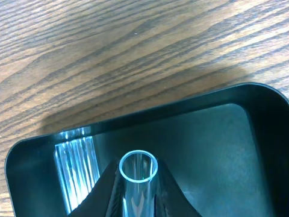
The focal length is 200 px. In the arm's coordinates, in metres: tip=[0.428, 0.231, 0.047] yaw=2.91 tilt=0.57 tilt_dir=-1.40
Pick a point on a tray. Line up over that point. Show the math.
Tray: pixel (274, 129)
Spot straight below the gripper: (157, 150)
Offset right in the image ≈ 0.075 m
Offset up in the image ≈ 0.021 m
Image right, in the arm's axes = (cos(yaw), sin(yaw)) = (cos(2.91), sin(2.91)) = (-0.973, 0.230)
Image up, in the arm's axes = (-sin(yaw), cos(yaw)) = (-0.230, -0.973)
Move = offset right * image right + offset up * image up = 0.075 * (-0.973, 0.230) + 0.021 * (-0.230, -0.973) = (-0.078, -0.003) m
Target = tip + move = (0.428, 0.231) + (-0.078, -0.003) = (0.350, 0.228) m
Distance to move = sqrt((-0.078)^2 + (-0.003)^2) = 0.078 m
Lined up already (within 0.02 m)? 0.078 >= 0.02, so no
